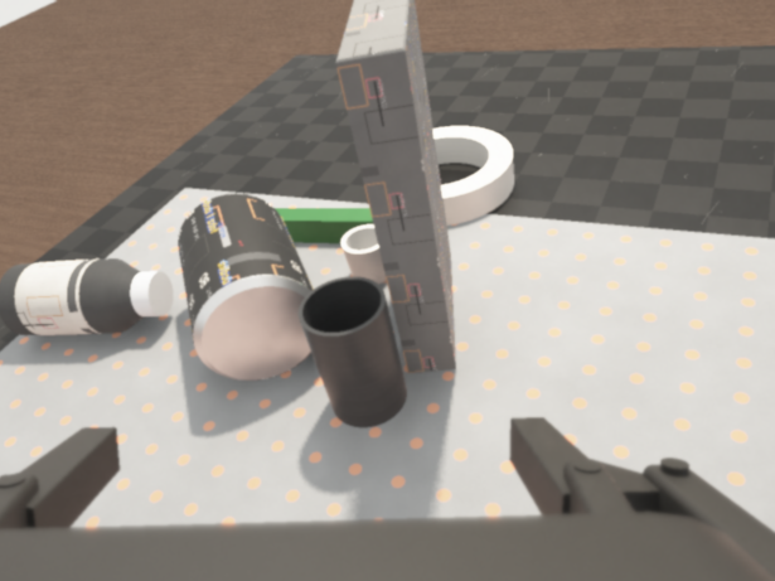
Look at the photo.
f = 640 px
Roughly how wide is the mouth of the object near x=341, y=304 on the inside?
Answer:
40 mm.
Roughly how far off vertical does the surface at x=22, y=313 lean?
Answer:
19°.
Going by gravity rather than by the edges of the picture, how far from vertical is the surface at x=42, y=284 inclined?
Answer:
63°.
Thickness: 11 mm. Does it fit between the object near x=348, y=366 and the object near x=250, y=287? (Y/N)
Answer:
Y.
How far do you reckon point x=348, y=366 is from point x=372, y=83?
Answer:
131 mm.
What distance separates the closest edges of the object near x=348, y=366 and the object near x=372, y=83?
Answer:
4 mm.
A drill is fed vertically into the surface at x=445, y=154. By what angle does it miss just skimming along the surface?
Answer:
0°.
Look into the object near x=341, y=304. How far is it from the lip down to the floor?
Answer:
62 mm.
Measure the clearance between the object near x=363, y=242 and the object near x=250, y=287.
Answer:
30 mm.
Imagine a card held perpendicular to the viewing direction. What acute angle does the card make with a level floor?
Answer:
51°.
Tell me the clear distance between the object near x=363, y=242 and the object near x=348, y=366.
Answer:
75 mm.
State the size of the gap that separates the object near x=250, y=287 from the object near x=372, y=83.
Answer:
45 mm.
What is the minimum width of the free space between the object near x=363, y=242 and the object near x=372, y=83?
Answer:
11 mm.
